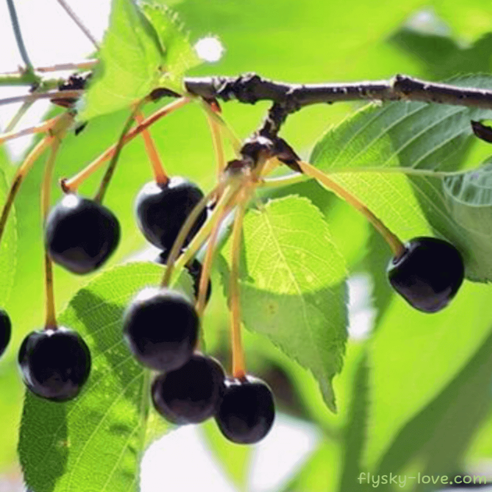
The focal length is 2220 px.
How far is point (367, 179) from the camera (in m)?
0.312
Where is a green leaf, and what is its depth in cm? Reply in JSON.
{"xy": [296, 286], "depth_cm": 31.7}
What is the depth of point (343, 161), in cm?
31.0
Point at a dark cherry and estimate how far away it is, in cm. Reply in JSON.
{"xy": [81, 233], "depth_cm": 29.9}
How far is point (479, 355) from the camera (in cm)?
37.7
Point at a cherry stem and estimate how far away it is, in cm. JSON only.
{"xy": [47, 257], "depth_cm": 31.0}
